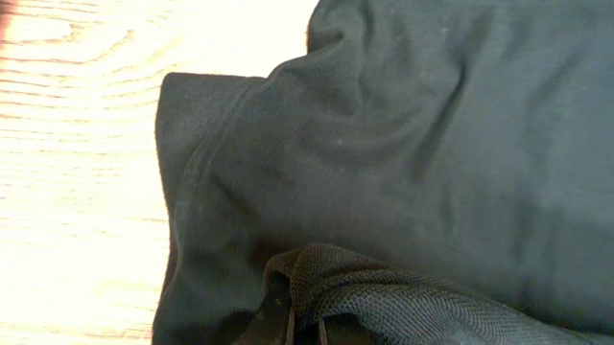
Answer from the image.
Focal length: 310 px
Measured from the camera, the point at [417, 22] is 20.3 cm away.
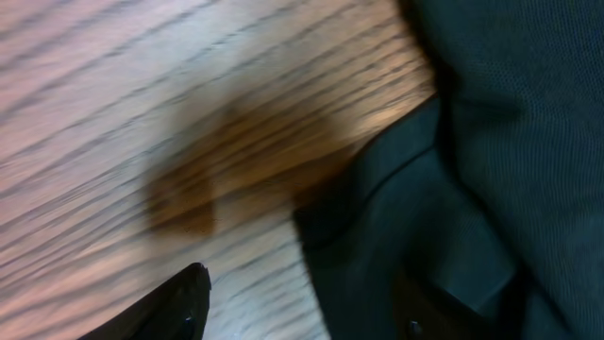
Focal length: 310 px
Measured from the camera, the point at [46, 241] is 10.1 cm away.
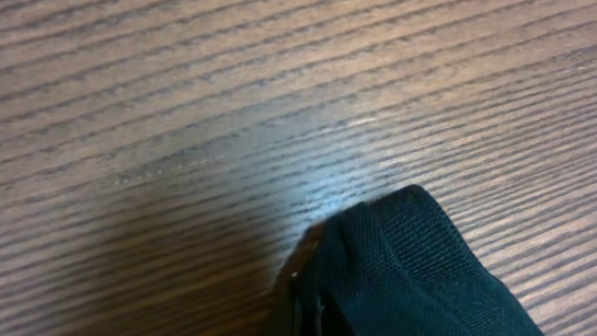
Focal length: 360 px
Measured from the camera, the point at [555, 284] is 11.3 cm away.
